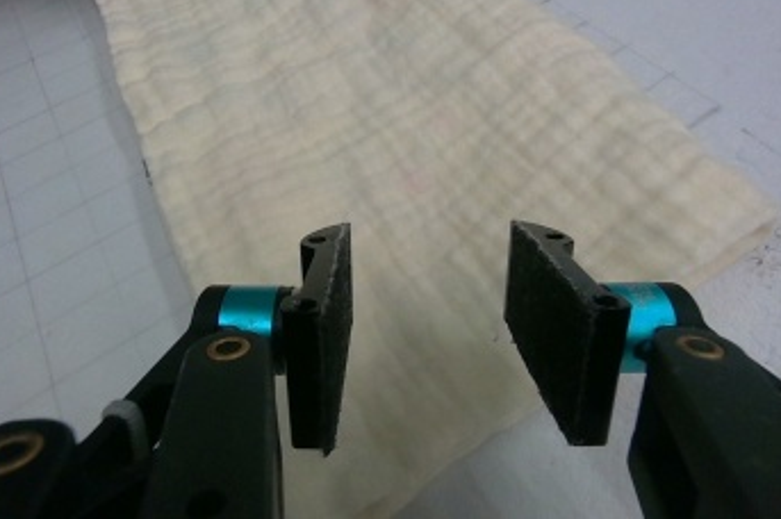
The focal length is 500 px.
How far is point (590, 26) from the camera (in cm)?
18.6
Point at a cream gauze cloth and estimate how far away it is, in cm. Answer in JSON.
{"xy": [381, 101], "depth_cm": 17.9}
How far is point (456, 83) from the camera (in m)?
0.178
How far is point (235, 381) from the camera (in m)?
0.060
